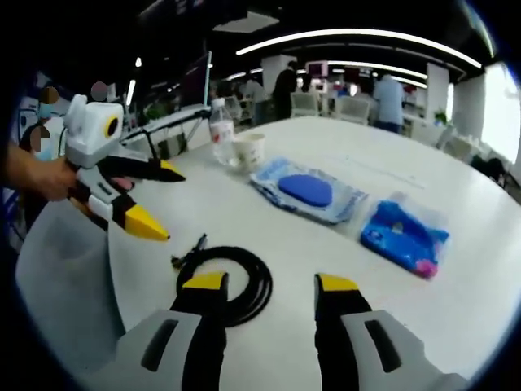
In the camera view, does sliding the cup away from the blue-pad packet seen at <348, 197> mean moving it right or left?
Answer:
Left.
Reading across the image the way English is read, which one comes earlier, the cup or the blue-pad packet seen at <348, 197>?
Answer:
The cup.
